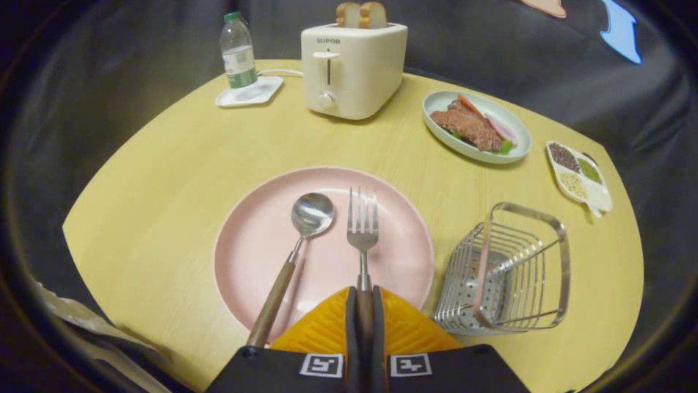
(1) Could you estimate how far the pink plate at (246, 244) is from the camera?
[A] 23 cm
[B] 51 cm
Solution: A
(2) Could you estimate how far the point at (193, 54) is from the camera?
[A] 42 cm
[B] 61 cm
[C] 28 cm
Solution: B
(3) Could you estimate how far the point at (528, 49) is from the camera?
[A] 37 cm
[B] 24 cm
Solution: A
